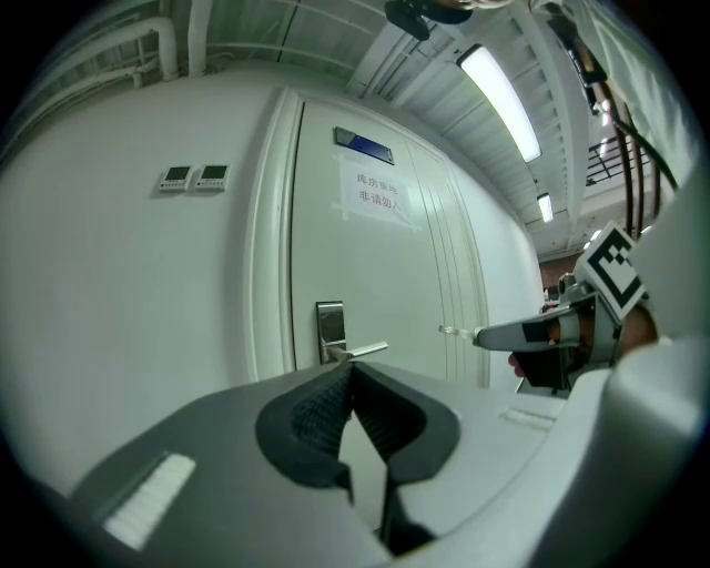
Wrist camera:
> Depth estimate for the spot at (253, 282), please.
The camera sees the spot at (253, 282) at a depth of 32.6 cm.
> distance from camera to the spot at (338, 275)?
The spot at (338, 275) is at a depth of 43.7 cm.
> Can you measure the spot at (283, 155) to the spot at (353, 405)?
The distance of the spot at (283, 155) from the spot at (353, 405) is about 59.7 cm.
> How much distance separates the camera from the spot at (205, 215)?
The spot at (205, 215) is at a depth of 30.6 cm.
